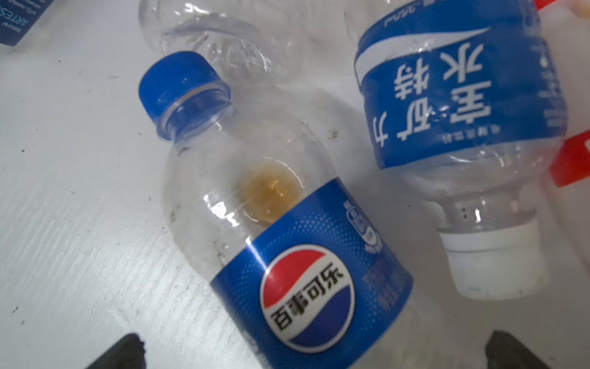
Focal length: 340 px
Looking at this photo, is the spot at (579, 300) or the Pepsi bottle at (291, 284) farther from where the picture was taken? The spot at (579, 300) lies farther out.
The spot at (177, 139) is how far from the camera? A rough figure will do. Roughly 12 cm.
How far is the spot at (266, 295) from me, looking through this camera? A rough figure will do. Around 10 cm.
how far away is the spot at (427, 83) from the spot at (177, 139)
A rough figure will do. That's roughly 9 cm.
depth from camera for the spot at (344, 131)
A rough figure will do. 16 cm or so.
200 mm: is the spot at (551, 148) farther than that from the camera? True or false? false
